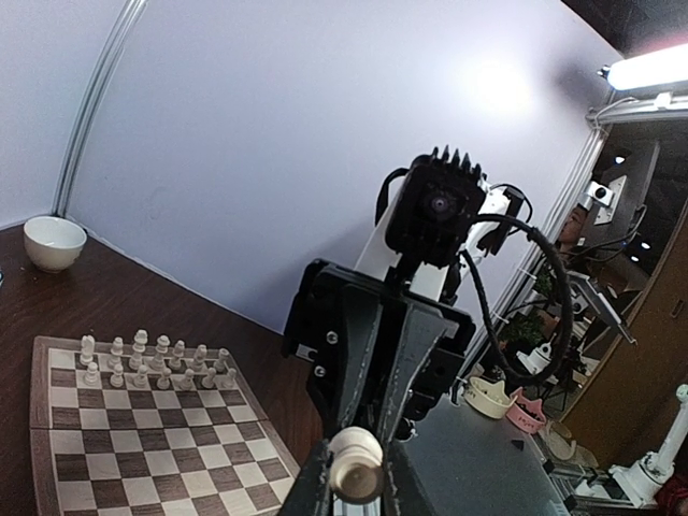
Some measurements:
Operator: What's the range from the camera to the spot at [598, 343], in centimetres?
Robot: approximately 234.2 cm
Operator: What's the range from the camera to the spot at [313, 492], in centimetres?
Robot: approximately 6.6 cm
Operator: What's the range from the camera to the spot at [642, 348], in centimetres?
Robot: approximately 207.9 cm
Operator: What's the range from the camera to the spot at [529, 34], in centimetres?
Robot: approximately 59.9 cm
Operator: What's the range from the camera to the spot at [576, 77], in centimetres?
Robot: approximately 62.5 cm
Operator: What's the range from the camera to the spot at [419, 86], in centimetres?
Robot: approximately 63.2 cm
